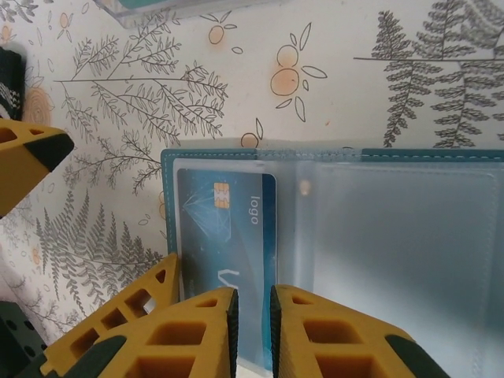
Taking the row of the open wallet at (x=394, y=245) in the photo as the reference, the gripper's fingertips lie below it.
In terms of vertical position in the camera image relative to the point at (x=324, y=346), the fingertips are further up.
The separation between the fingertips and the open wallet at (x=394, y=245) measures 5 cm.
